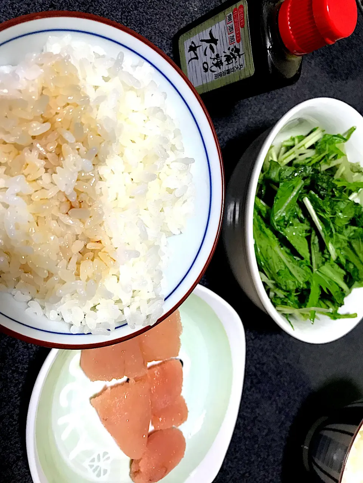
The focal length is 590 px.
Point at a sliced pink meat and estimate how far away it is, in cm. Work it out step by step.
Position in the image: (126, 414)
Endpoints: (121, 383), (134, 458)
Apparent span = √((134 - 121)² + (458 - 383)²) = 76 px
Physical span ≈ 4.5 cm
Depth = focal length × physical span / apparent span = 590 × 4.5 / 76 = 34.9 cm
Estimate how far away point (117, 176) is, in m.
0.270
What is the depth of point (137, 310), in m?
0.279
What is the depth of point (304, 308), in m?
0.344
